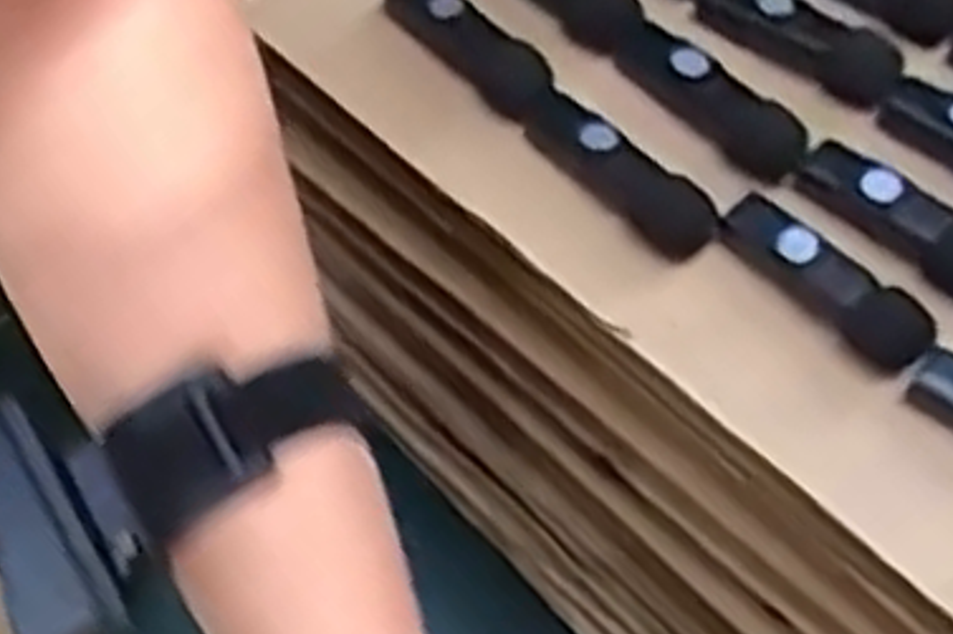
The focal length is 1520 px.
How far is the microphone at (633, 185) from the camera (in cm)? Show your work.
Edge pixels: (538, 101), (708, 246)
True span parallel to the image plane ≈ 6.4 cm
Span in pixels = √((708 − 538)² + (246 − 101)²) = 223 px
Depth = focal length × true span / span in pixels = 1520 × 6.4 / 223 = 43.6 cm
